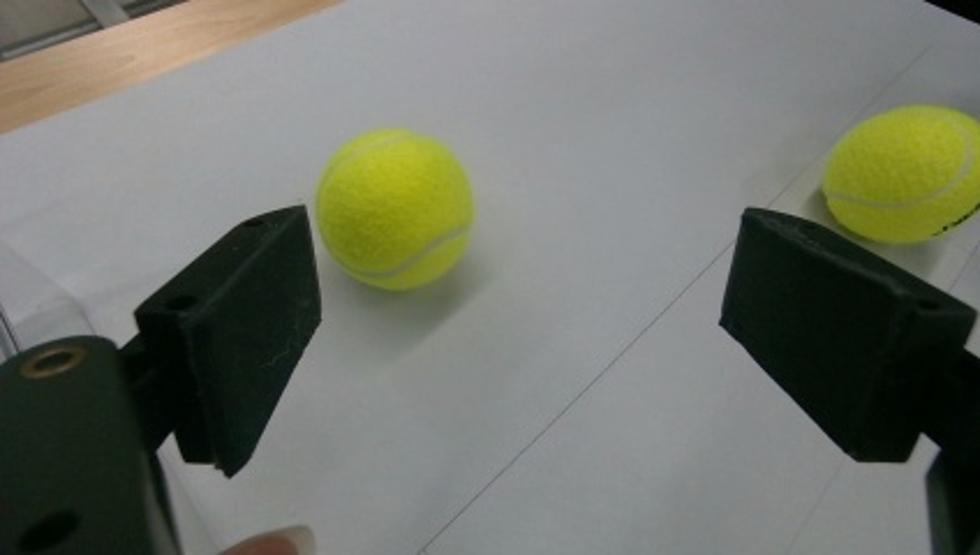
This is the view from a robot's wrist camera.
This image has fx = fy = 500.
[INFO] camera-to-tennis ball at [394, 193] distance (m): 0.184
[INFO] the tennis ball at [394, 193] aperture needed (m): 0.060
